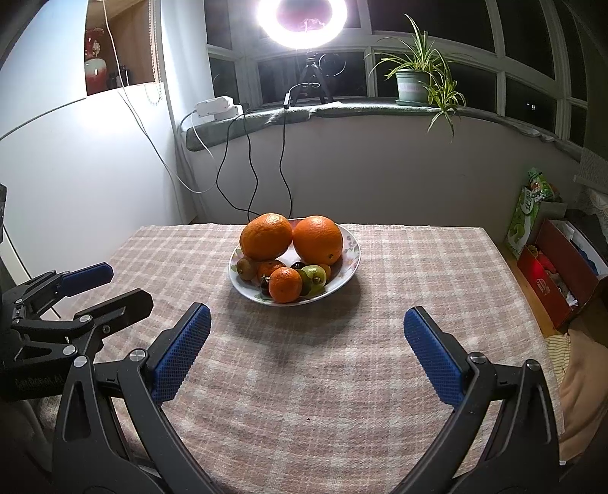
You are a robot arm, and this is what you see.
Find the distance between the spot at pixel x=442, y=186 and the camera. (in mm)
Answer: about 607 millimetres
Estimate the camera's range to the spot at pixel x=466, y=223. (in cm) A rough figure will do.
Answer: about 66 centimetres
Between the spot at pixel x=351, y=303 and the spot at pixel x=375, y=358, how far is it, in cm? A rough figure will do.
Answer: about 8 centimetres
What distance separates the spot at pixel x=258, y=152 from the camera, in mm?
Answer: about 634 millimetres
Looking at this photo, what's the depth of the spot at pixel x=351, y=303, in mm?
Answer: about 272 millimetres
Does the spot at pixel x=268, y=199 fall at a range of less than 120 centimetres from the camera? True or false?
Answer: true
